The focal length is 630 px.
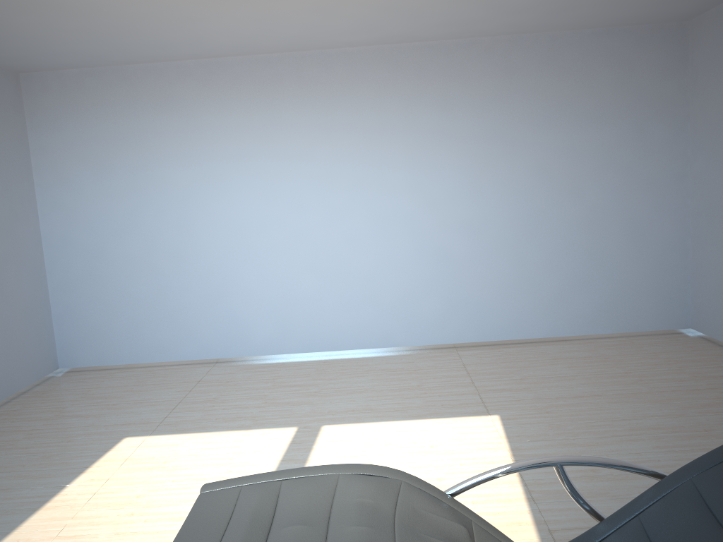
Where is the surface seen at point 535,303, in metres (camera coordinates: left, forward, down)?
(-1.70, 6.13, 0.31)

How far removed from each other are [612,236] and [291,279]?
123 inches

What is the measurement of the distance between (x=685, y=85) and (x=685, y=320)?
2.24 meters

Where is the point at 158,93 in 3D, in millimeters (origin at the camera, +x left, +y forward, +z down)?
(1931, 5955, -1689)

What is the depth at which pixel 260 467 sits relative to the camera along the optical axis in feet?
12.3

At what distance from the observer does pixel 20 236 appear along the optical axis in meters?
5.79

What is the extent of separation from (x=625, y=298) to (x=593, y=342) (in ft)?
1.81

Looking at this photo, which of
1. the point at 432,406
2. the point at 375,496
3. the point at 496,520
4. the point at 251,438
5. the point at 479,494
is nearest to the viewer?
the point at 375,496

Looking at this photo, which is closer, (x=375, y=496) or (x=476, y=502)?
(x=375, y=496)

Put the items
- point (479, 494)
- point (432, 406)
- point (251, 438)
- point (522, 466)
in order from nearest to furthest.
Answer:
point (522, 466)
point (479, 494)
point (251, 438)
point (432, 406)

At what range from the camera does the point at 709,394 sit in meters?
4.41

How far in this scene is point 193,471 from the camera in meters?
3.74

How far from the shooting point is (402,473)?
2.02 meters

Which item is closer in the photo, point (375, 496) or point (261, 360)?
point (375, 496)

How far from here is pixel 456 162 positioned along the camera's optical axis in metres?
5.98

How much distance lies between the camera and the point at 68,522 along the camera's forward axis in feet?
10.6

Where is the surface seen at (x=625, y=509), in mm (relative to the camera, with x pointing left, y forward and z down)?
(-844, 2003, 762)

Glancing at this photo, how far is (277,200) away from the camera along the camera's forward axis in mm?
6056

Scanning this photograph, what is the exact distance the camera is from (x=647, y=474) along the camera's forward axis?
206 cm

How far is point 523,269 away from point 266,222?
2.54m

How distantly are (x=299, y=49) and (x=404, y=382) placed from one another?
10.4 feet

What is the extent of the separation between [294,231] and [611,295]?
3150 mm

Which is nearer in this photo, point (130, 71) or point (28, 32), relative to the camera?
point (28, 32)
